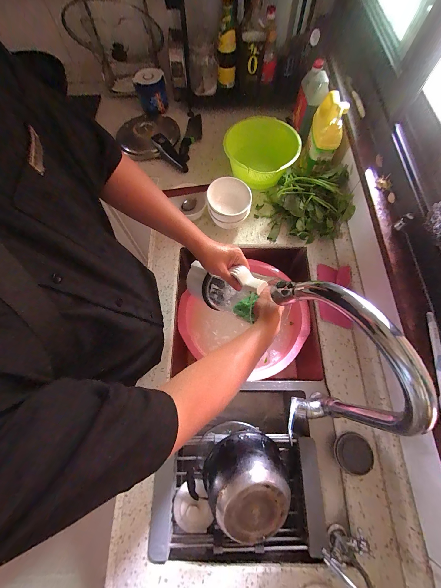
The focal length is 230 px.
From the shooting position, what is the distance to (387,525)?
471mm

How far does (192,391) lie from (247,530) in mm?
354

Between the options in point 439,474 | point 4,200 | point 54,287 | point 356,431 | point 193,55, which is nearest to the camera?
point 4,200

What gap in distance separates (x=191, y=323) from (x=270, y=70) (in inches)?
37.53

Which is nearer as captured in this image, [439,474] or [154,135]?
[439,474]

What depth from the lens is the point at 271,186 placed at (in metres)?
0.764

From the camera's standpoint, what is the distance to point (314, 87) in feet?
2.410

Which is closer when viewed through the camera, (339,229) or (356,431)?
(356,431)

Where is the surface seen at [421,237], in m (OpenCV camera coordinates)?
(0.392, -0.110, 0.452)

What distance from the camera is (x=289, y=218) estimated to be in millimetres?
730

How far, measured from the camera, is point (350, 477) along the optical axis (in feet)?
1.661

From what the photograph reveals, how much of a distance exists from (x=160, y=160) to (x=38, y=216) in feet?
2.385

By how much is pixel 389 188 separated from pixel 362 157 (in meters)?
0.137

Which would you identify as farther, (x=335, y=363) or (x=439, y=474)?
(x=335, y=363)

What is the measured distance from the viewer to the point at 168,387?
0.318m

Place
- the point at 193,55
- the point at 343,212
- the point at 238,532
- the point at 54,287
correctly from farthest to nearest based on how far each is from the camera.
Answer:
the point at 193,55 > the point at 343,212 > the point at 238,532 > the point at 54,287

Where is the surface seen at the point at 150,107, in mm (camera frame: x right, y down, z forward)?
(-275, -732, 911)

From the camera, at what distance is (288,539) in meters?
0.493

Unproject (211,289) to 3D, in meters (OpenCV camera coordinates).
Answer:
(-0.021, -0.012, 0.570)

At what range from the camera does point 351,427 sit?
54.2 centimetres

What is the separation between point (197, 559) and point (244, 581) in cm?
9.7

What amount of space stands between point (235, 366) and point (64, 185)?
329 millimetres

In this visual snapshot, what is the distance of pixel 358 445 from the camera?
1.659ft
